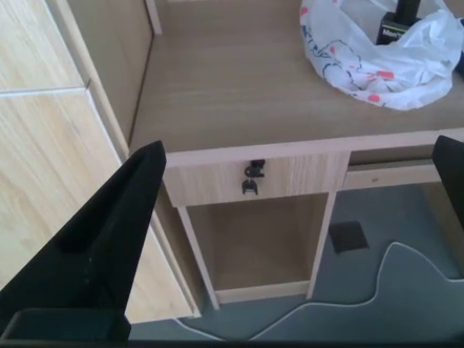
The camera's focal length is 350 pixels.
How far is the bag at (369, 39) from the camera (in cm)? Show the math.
Physical size ~ 23.7 cm
Edges: (303, 39), (462, 39)
Size in pixels = 462 - 303 = 159 px
Depth = focal length * physical size / size in pixels = 350 * 23.7 / 159 = 52.2 cm
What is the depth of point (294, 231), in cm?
104.8
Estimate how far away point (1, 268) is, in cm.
64.5
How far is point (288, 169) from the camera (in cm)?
54.3
